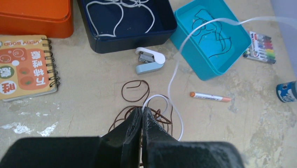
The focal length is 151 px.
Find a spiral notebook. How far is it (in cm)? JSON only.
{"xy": [26, 67], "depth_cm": 24.8}
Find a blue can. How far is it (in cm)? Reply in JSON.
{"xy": [286, 91], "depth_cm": 46.8}
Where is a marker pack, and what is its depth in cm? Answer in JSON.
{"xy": [259, 47], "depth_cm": 49.7}
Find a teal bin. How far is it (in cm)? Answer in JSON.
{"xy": [196, 59], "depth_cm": 36.1}
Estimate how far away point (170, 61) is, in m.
0.369
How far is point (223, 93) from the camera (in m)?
0.409
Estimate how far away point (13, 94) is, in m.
0.235
